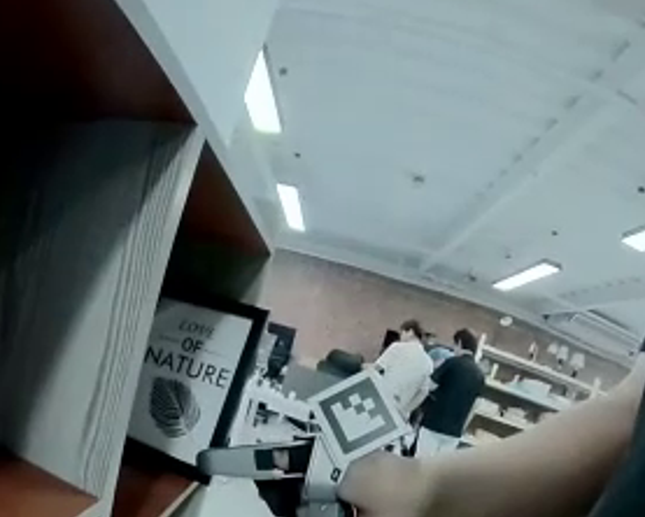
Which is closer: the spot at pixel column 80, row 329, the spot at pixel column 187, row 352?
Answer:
The spot at pixel column 80, row 329 is nearer the lens.
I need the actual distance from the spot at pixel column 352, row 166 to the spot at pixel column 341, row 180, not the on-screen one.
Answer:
That's roughly 1.1 feet.
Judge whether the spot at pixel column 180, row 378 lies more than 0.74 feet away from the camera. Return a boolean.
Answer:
True
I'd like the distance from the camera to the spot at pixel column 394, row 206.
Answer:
Close to 13.5 feet.
